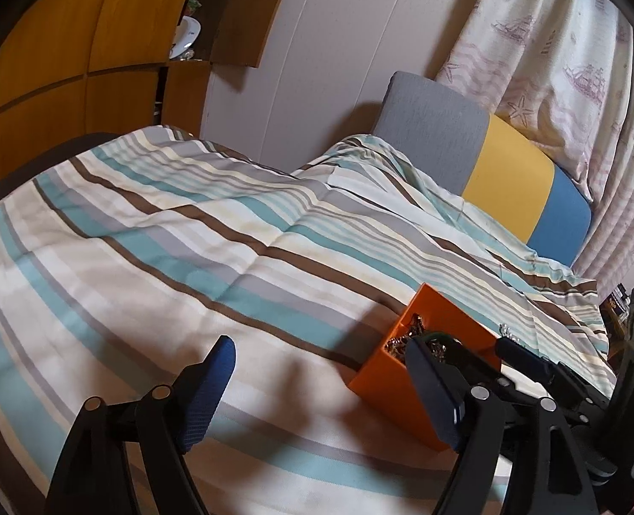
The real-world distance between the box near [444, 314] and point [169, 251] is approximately 26.9 cm.
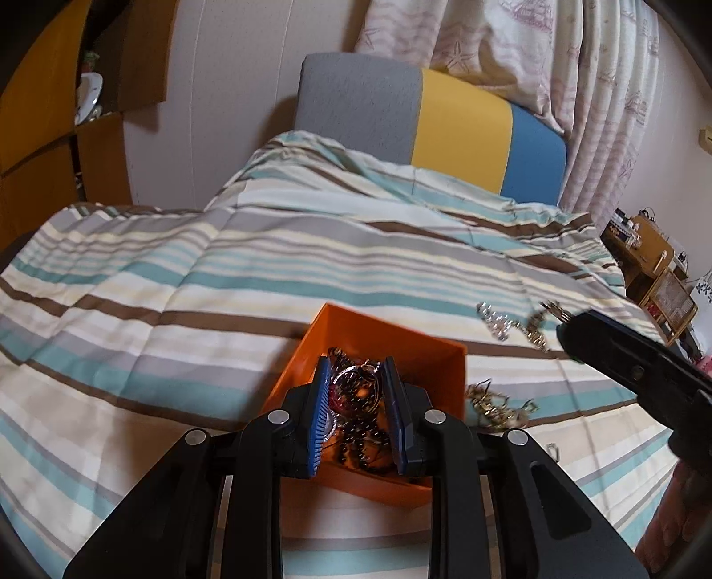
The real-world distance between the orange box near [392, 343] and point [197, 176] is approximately 131.9 cm.
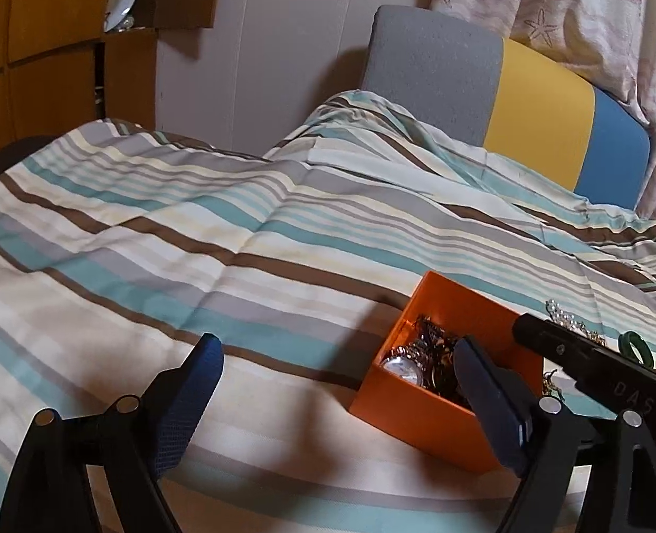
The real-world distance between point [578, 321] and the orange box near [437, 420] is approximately 28.1 cm.
